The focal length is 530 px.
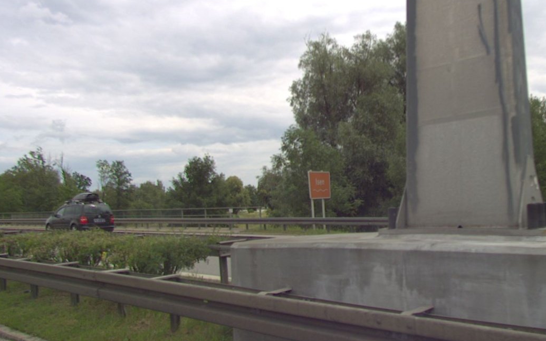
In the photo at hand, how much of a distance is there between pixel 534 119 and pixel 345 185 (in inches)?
648

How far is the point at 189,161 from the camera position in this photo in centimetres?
5479

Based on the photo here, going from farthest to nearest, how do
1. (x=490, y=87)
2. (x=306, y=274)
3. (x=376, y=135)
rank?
(x=376, y=135) > (x=306, y=274) > (x=490, y=87)

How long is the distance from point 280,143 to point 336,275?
22653 millimetres

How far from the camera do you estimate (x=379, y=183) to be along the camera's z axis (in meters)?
49.5

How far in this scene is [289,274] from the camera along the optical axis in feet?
30.8

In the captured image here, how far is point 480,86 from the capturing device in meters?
3.71

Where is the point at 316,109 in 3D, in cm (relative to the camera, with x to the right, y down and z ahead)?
(416, -553, 5012)

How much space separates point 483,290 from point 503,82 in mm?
1415

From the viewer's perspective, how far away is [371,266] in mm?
3765

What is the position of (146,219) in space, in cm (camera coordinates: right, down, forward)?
(-749, 290, 3242)

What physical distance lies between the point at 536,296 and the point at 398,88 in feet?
6.35

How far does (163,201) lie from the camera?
55.2 metres

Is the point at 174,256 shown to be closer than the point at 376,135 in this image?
Yes

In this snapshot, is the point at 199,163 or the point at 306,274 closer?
the point at 306,274

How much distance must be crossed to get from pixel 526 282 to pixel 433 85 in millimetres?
1695

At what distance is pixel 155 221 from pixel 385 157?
848 inches

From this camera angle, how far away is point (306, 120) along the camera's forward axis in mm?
49949

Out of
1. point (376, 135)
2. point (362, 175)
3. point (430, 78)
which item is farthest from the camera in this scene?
point (376, 135)

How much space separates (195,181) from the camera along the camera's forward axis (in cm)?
5404

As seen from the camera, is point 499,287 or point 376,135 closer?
point 499,287

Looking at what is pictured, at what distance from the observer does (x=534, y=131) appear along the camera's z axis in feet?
121

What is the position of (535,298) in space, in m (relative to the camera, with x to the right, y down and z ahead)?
(1.53, 0.72, 2.91)
